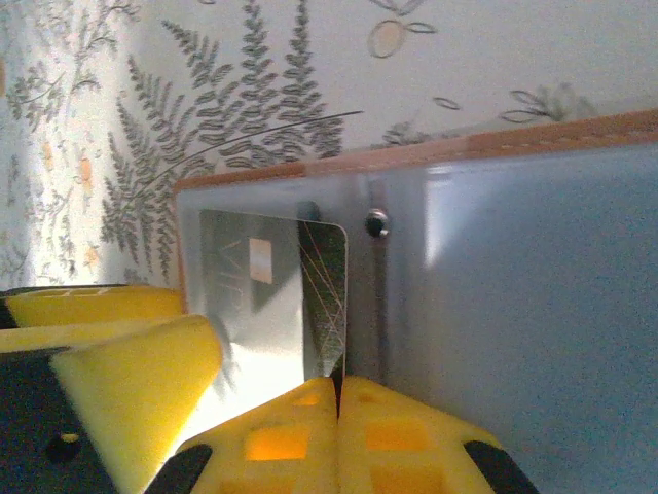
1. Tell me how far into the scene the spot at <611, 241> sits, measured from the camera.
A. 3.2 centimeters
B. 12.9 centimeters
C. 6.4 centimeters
C.
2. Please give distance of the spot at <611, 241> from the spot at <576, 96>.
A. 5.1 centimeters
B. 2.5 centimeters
B.
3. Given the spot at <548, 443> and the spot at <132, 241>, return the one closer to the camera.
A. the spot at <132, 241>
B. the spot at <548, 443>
B.
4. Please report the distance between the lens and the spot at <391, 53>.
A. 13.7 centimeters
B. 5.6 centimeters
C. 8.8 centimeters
C.
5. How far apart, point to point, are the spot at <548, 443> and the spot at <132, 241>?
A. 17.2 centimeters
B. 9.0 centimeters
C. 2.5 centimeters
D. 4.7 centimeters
A.
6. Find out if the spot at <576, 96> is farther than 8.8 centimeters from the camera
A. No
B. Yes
A.
